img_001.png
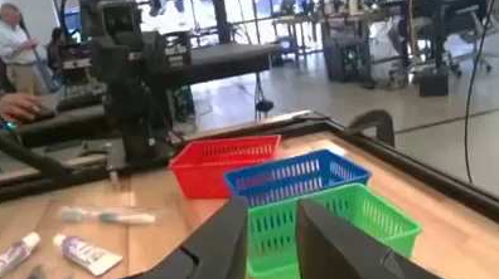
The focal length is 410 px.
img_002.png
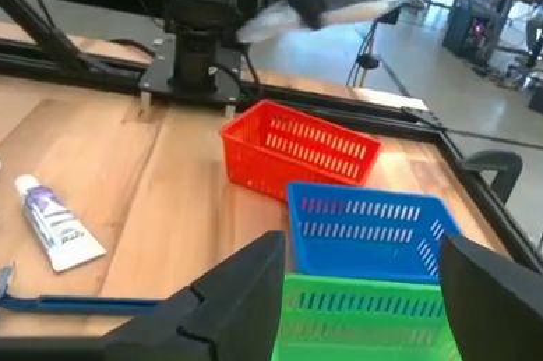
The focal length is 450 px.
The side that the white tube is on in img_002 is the left.
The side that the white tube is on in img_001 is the left.
